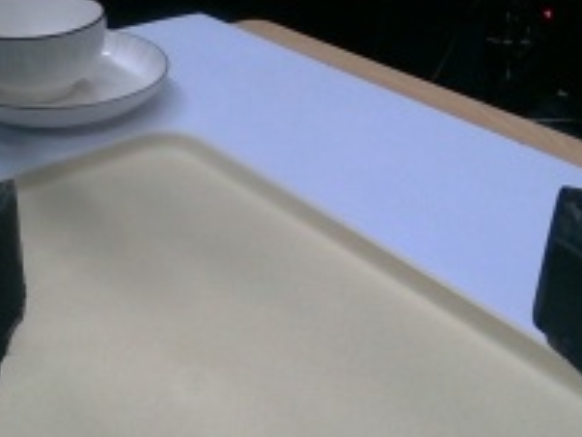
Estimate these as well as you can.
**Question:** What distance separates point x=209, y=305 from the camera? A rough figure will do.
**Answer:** roughly 31 cm

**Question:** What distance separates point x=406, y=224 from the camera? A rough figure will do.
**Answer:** roughly 40 cm

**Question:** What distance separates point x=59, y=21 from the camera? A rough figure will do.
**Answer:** roughly 49 cm

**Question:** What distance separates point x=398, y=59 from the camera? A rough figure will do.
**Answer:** roughly 162 cm

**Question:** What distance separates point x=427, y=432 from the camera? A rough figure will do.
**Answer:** roughly 27 cm

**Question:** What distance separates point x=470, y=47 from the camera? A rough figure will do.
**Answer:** roughly 165 cm

